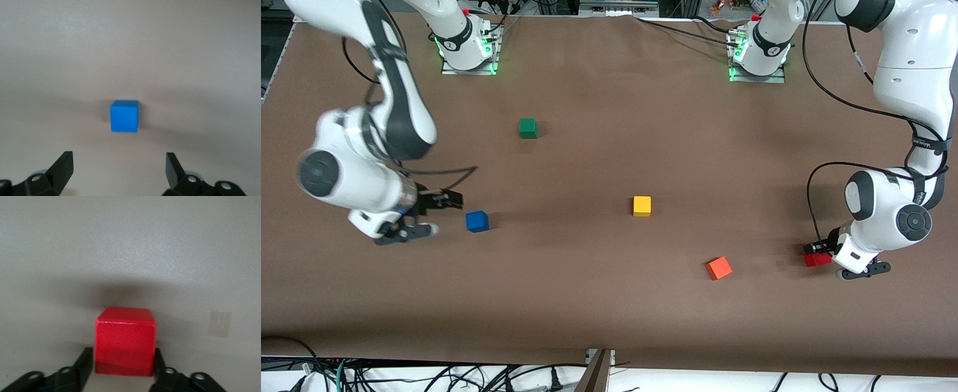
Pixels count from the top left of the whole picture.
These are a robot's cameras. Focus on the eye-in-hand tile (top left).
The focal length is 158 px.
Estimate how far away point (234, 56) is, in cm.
29.0
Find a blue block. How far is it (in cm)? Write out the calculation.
Pixel: (124, 116)
Edge pixels: (110, 115), (138, 116)
Apparent size = √((138 - 110)² + (116 - 115)²) = 28 px
Real size ≈ 4.9 cm
Distance = focal length · real size / apparent size = 158 · 4.9 / 28 = 27.7 cm
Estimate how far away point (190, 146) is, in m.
0.341
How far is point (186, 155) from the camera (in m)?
0.347
